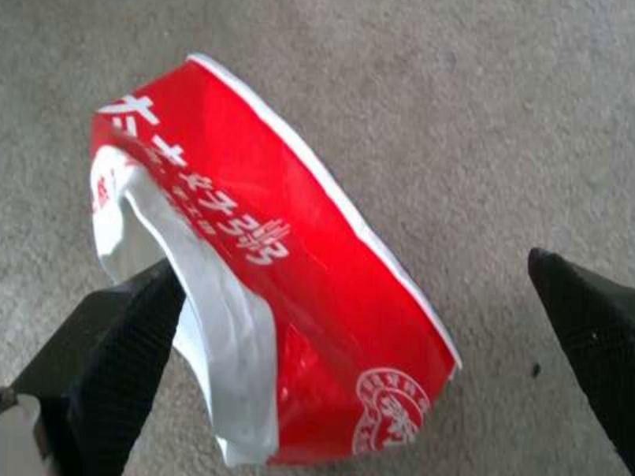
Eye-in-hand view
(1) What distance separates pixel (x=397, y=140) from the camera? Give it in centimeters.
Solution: 19.3 cm
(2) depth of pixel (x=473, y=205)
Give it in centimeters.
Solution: 18.6 cm
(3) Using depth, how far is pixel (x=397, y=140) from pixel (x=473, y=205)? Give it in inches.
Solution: 1.7 in
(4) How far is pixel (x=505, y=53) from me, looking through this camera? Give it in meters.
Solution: 0.204 m
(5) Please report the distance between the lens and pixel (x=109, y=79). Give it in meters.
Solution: 0.198 m
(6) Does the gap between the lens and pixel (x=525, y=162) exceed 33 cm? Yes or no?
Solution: no
